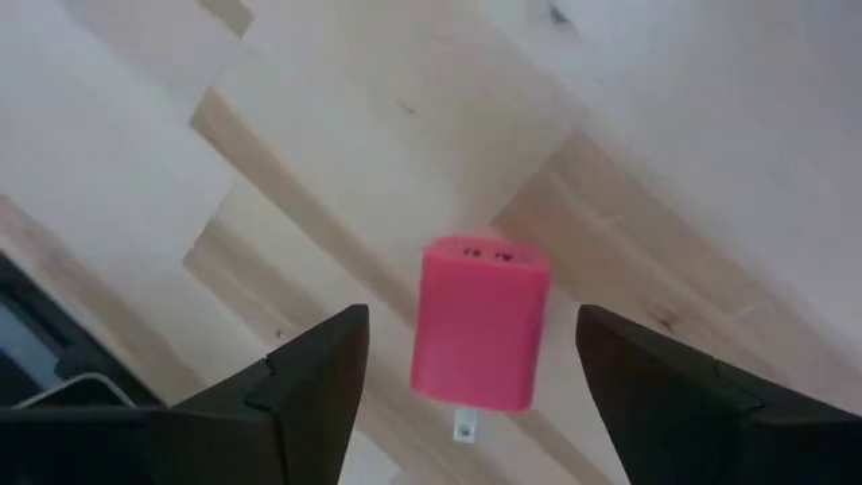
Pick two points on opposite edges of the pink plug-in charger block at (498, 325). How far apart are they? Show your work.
Real span ≈ 3.2 cm
Opposite edges: (417, 317), (543, 330)
Span in pixels = sqrt((543 - 417)^2 + (330 - 317)^2) = 127 px
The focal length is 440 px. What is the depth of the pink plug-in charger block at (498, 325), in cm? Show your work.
Distance = focal length * real span / span in pixels = 440 * 3.2 / 127 = 11.1 cm
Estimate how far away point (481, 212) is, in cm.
13.6
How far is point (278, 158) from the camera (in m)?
0.147
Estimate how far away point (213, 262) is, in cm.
15.9
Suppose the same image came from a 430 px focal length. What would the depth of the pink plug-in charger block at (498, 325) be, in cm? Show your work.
Distance = focal length * real span / span in pixels = 430 * 3.2 / 127 = 10.8 cm
